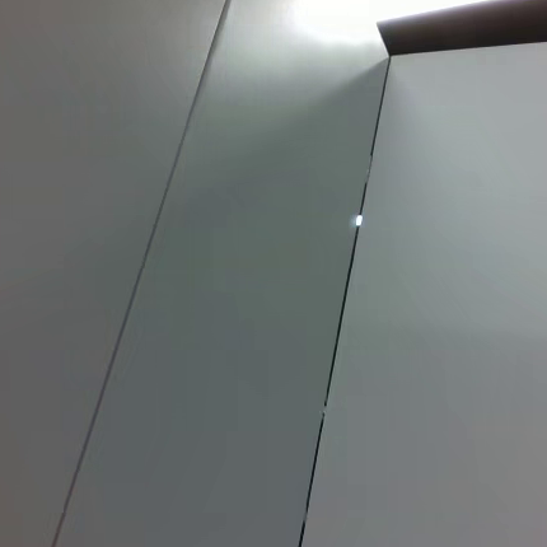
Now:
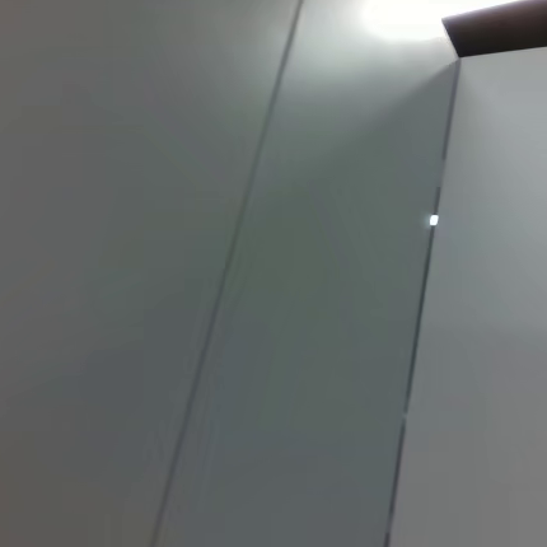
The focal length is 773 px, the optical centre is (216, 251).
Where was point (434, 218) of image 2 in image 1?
[359, 218]
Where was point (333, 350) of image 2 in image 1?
[253, 348]
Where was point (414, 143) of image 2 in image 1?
[342, 140]
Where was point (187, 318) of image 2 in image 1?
[96, 313]
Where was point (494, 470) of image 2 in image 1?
[408, 471]
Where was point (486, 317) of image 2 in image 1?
[407, 318]
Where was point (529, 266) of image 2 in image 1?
[450, 268]
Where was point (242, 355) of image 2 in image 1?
[155, 352]
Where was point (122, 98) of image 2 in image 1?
[31, 74]
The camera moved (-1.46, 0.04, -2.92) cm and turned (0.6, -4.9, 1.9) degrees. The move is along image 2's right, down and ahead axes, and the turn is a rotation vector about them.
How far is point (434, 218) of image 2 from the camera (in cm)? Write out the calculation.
In image 1: (359, 218)
Lens distortion: small
With the camera's turn undone = (359, 218) rotated by (-0.6, 4.9, -1.9) degrees = (427, 220)
Disparity in x = 427 - 434 = -7 px, too small to triangulate
Depth by eye ≈ 104.0 cm
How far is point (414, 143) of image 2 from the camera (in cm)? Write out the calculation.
In image 1: (342, 140)
Lens distortion: small
With the camera's turn undone = (342, 140) rotated by (-0.6, 4.9, -1.9) degrees = (407, 141)
Disparity in x = 407 - 414 = -7 px, too small to triangulate
Depth by eye ≈ 99.3 cm
